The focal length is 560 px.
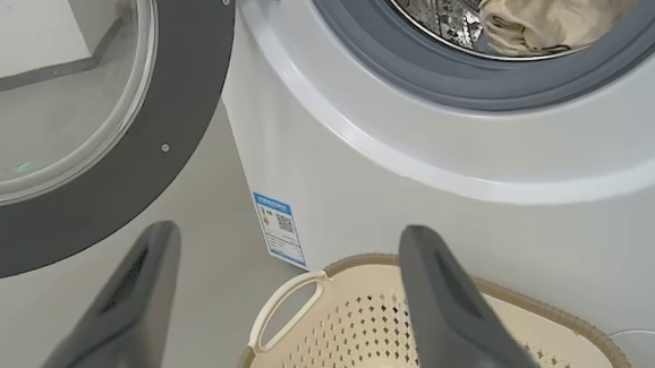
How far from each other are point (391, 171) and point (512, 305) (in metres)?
0.152

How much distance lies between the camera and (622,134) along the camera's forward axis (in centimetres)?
39.3

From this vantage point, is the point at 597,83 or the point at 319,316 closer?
the point at 597,83

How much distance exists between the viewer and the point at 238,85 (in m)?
0.594

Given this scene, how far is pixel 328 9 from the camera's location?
484 mm

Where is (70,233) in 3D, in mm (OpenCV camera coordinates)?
(-228, 45, 477)

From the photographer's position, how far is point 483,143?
466 mm

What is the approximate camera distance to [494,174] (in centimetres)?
47.6

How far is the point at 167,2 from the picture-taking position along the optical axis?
0.440 metres

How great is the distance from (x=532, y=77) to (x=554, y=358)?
0.761ft

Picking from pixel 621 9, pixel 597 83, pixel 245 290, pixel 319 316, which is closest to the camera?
pixel 597 83

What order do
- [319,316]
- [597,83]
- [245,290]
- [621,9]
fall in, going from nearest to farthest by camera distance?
[597,83] < [621,9] < [319,316] < [245,290]

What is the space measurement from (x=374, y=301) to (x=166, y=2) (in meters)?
0.347

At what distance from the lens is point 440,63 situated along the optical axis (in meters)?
0.474

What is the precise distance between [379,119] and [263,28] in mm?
143

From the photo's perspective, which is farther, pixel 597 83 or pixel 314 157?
pixel 314 157

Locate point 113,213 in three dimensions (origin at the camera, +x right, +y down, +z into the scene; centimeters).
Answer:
(-19.4, 2.8, 49.2)

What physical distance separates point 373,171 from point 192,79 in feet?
0.626

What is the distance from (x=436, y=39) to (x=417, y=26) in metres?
0.021

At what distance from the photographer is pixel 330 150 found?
55.9 cm

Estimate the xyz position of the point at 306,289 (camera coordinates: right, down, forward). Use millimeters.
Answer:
(-25, 118, 632)

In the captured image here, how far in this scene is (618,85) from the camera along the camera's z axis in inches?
14.93
